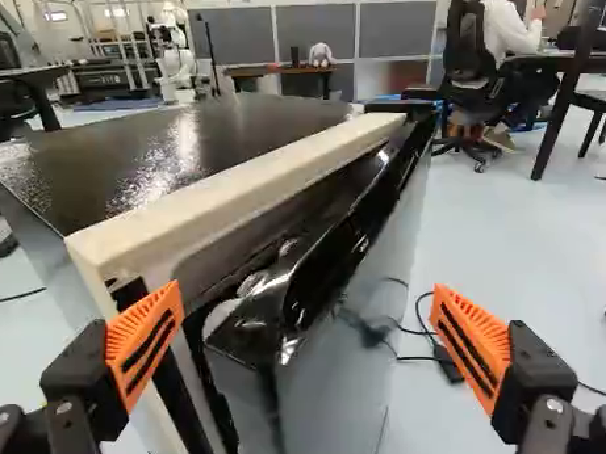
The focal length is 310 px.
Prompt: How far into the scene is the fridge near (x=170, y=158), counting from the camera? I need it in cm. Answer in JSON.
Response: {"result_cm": 31.3}

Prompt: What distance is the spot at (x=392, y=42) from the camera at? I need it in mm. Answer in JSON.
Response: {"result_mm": 3354}

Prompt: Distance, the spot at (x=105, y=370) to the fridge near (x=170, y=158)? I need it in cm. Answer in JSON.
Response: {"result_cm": 24.0}

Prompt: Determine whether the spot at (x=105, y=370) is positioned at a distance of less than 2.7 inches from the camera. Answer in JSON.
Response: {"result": false}

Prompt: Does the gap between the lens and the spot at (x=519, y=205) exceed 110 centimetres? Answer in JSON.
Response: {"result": true}

